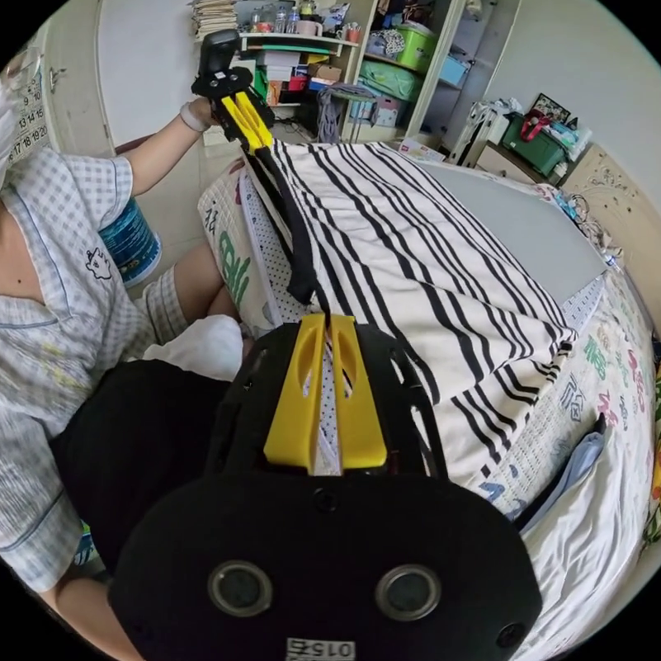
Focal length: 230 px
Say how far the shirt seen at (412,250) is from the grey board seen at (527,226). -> Around 0.579 meters
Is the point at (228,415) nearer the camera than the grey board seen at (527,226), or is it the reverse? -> The point at (228,415)
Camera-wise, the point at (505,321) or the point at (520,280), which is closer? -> The point at (505,321)
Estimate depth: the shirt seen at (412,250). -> Around 0.304 meters
